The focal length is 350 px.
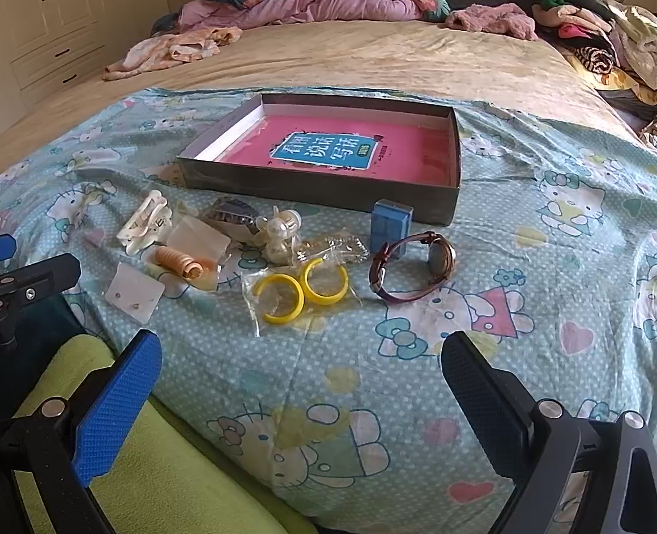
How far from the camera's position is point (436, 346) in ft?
0.779

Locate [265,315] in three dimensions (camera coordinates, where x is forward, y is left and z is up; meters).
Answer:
(0.256, 0.046, -0.037)

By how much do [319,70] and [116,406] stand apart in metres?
0.776

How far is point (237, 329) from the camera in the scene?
0.261 meters

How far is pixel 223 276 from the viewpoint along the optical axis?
29.7 centimetres

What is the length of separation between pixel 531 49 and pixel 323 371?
54.28 inches

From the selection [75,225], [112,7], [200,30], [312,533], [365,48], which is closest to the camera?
[312,533]

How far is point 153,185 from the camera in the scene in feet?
1.212

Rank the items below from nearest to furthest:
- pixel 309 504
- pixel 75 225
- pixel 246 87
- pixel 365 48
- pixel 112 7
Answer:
pixel 309 504, pixel 75 225, pixel 246 87, pixel 365 48, pixel 112 7

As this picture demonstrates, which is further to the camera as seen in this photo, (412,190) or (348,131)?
(348,131)

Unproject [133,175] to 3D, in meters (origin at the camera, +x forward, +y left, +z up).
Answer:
(0.402, 0.261, 0.120)

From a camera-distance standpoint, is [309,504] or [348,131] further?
[348,131]

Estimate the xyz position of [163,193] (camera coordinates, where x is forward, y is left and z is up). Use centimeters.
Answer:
(36.2, 18.9, 8.3)

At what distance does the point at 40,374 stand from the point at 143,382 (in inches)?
8.06

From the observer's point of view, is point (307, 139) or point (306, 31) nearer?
point (307, 139)

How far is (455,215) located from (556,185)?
0.156 m

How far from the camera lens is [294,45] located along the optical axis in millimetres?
950

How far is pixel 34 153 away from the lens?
0.512m

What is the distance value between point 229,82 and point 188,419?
0.691 meters

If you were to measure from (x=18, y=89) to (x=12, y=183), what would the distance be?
5.868ft

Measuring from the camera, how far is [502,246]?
11.44 inches

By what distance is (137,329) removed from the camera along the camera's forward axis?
266 mm

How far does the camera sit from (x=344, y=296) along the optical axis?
0.901ft
